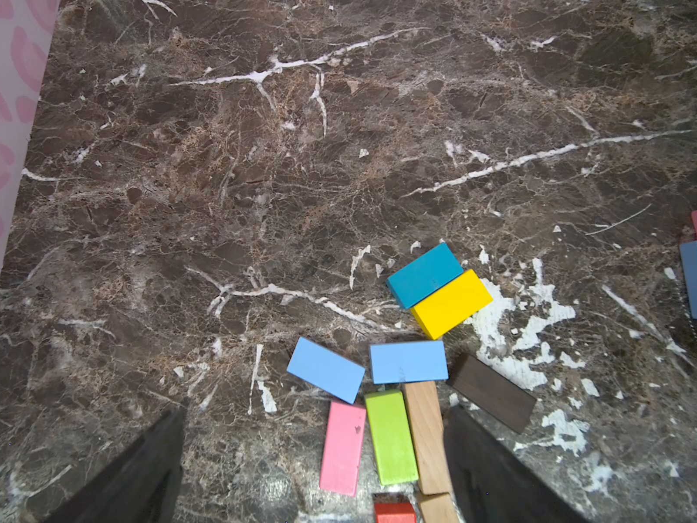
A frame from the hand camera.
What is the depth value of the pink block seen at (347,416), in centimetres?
Roughly 23.5 centimetres
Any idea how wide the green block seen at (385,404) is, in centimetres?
Roughly 3.0 centimetres
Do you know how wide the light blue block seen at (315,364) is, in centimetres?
Roughly 2.9 centimetres
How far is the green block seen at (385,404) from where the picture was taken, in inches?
Roughly 9.3 inches
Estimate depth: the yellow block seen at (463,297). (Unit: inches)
Roughly 9.7 inches
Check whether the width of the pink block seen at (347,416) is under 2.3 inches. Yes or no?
Yes
